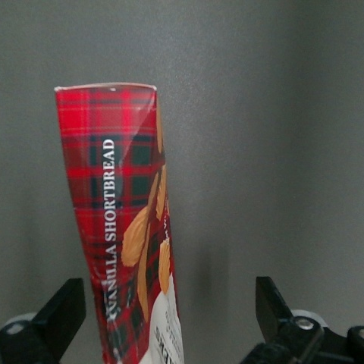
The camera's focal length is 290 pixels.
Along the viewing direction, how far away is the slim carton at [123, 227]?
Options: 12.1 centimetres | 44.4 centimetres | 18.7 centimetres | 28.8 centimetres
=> 12.1 centimetres
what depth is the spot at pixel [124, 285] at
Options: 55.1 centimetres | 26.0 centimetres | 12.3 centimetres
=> 12.3 centimetres
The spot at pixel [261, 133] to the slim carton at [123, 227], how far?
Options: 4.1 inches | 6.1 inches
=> 6.1 inches
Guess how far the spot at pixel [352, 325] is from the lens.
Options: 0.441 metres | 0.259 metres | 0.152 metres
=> 0.259 metres
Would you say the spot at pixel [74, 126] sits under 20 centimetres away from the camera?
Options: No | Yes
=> Yes
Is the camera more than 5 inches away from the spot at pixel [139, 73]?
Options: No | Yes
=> Yes
